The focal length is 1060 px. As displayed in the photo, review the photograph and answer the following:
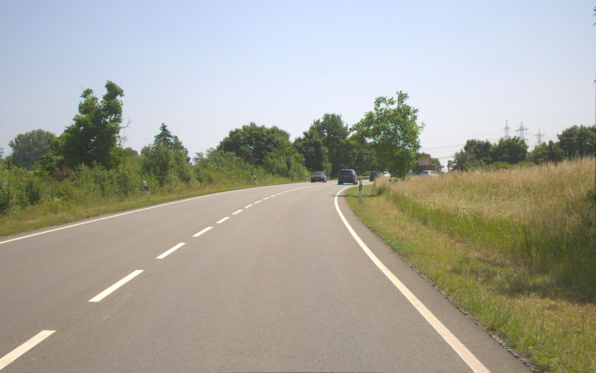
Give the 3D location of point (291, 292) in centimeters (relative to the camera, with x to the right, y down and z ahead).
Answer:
(-6, 134, 1311)

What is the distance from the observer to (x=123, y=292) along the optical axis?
42.2 ft

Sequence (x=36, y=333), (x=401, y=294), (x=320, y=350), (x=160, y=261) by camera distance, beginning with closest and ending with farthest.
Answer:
1. (x=320, y=350)
2. (x=36, y=333)
3. (x=401, y=294)
4. (x=160, y=261)

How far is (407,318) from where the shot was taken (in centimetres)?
1087

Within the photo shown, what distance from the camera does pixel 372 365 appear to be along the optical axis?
8.35 m

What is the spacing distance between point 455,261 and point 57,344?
10.1 m

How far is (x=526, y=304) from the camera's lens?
12158 mm

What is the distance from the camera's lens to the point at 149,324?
10.4m

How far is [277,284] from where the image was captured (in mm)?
13862

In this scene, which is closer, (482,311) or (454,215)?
(482,311)

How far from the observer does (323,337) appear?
375 inches

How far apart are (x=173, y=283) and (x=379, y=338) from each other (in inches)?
188

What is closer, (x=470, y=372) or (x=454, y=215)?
(x=470, y=372)

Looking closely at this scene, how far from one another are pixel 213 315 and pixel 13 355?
2892 millimetres

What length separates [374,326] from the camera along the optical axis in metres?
10.3

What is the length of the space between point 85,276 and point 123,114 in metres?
42.6

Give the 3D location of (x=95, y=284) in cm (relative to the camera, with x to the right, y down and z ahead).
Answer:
(-258, 130, 1365)

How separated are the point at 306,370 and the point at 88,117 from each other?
47.8m

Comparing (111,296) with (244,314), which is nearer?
(244,314)

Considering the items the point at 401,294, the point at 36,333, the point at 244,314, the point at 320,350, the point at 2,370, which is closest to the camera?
the point at 2,370

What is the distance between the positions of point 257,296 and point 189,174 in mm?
66692

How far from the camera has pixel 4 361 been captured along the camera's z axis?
8.16 m

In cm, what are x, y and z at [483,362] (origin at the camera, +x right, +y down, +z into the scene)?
(148, 141, 842)
